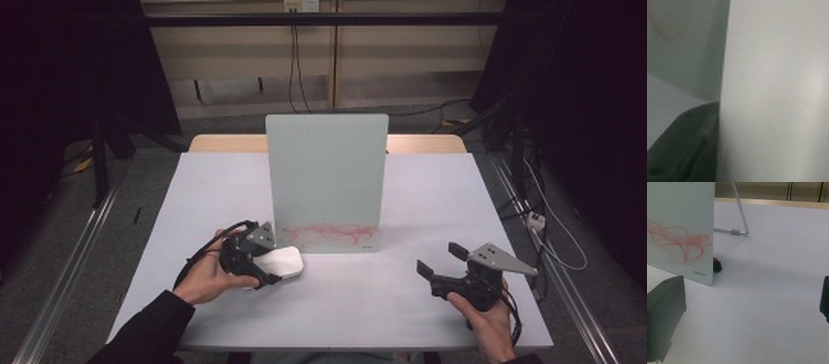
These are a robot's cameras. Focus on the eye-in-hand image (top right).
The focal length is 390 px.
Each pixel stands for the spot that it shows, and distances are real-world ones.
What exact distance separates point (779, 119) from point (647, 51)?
0.042 m

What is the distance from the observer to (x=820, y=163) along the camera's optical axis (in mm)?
77

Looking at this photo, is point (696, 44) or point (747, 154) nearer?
point (747, 154)

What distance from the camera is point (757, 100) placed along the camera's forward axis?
8.5cm

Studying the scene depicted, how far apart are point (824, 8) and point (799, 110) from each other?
0.084 ft

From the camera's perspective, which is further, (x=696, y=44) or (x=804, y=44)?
(x=696, y=44)

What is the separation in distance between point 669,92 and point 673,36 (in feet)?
0.102

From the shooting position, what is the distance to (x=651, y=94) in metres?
0.139

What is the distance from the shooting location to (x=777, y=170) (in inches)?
3.12

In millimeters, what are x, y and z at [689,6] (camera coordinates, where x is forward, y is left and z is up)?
(113, 13, 23)

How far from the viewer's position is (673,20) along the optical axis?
109 millimetres

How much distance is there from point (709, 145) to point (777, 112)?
1.6cm

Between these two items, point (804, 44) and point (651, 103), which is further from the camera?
point (651, 103)

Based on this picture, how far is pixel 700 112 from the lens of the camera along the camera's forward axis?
9.1 cm

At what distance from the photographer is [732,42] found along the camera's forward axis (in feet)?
0.303

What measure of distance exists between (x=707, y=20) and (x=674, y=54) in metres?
0.015

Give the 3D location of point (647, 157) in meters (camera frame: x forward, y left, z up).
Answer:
(0.075, 0.016, -0.012)

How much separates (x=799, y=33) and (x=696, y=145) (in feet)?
0.110

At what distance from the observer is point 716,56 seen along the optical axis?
12.6 centimetres

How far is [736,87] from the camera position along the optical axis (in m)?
0.088

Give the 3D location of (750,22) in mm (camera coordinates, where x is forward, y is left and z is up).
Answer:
(93, -3, 16)
